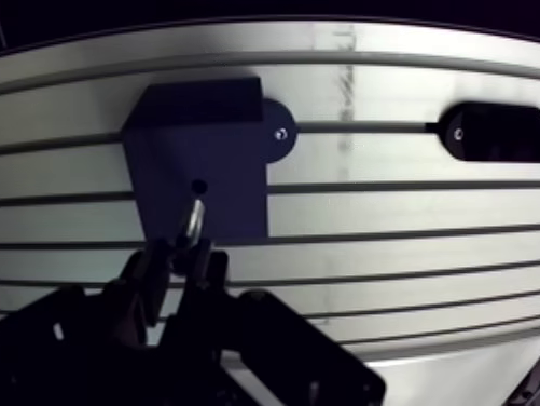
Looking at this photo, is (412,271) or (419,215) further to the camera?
(412,271)

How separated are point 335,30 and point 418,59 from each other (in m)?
0.063

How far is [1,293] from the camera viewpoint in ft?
1.210

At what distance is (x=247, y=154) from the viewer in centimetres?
21.1

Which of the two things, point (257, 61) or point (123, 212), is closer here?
point (257, 61)

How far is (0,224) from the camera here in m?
0.317

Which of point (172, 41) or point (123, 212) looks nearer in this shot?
point (172, 41)

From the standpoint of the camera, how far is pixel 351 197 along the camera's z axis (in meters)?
0.315

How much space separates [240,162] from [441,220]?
0.203 metres

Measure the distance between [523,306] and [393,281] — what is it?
195 millimetres

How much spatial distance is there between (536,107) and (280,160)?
0.208m

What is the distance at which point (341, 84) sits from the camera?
26.1 centimetres

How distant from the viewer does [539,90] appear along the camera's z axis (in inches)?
10.29

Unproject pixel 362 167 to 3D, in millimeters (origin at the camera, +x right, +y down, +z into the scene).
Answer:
(68, -26, 299)

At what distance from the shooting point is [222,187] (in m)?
0.221

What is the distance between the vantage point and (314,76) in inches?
10.15

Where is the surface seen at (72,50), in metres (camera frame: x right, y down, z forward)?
(-0.129, -0.101, 0.236)

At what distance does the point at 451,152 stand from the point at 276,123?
13.0 centimetres

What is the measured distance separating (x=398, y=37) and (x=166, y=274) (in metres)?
0.200

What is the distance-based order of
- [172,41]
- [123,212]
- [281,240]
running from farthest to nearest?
[281,240], [123,212], [172,41]

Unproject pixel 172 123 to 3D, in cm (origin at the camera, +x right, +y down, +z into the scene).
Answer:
(-4.9, -4.0, 20.3)

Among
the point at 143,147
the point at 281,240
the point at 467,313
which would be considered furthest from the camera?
the point at 467,313

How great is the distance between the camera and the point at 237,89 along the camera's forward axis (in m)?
0.241
